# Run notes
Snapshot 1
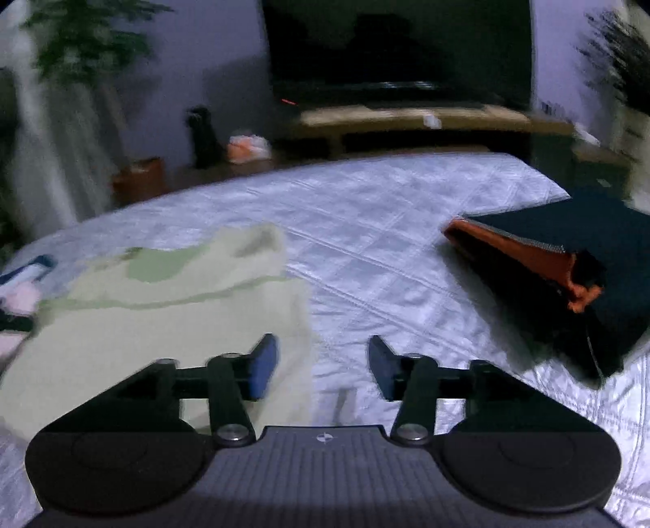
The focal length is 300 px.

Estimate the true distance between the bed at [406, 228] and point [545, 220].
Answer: Straight line: 15.1 centimeters.
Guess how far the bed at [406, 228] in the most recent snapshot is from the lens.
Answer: The depth is 32.0 centimeters.
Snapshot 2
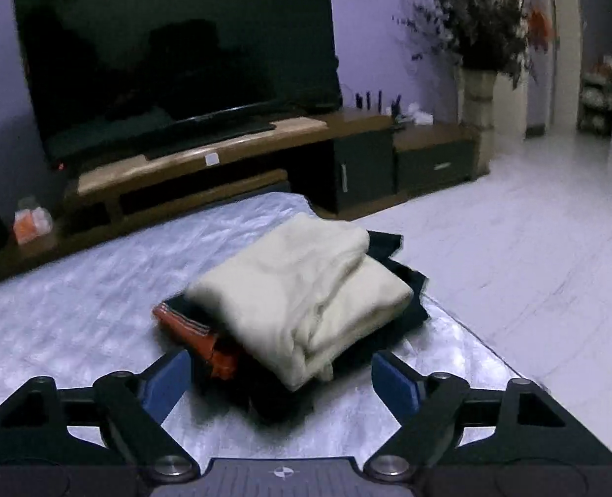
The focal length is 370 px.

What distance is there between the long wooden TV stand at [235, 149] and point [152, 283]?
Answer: Somewhere around 70.4 centimeters.
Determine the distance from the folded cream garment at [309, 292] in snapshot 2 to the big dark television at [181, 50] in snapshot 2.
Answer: Straight line: 105.6 centimeters.
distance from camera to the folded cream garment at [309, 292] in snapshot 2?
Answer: I'd say 29.4 centimeters.
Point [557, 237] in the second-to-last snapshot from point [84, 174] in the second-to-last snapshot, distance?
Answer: ~140.3 centimeters
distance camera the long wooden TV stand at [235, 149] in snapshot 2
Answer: Approximately 109.1 centimeters.
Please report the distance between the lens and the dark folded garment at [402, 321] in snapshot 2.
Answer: Looks like 32.7 centimeters.
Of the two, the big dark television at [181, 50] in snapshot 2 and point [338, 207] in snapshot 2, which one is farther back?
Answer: Point [338, 207] in snapshot 2.
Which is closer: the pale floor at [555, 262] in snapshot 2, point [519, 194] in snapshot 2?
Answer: The pale floor at [555, 262] in snapshot 2 is the nearer one.
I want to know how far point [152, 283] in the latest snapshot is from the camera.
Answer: 48.3 centimeters, roughly.
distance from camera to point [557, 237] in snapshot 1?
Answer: I'd say 16.8 centimeters.
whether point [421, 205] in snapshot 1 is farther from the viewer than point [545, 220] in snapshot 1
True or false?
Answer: true
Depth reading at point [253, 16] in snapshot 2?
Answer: 106.4 centimeters or so.
